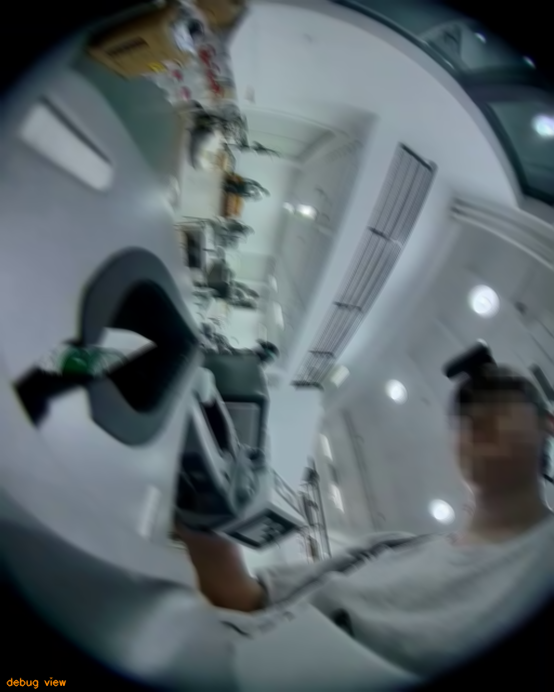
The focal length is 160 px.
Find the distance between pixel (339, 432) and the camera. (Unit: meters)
6.77 m
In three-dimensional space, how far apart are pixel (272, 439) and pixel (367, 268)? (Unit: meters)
4.61 m
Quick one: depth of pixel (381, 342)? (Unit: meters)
4.42 m
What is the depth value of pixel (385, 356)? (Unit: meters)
4.76 m
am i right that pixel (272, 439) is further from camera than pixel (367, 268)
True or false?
true
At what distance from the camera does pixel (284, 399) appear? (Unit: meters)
4.91 m
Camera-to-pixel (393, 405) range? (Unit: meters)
4.49 m
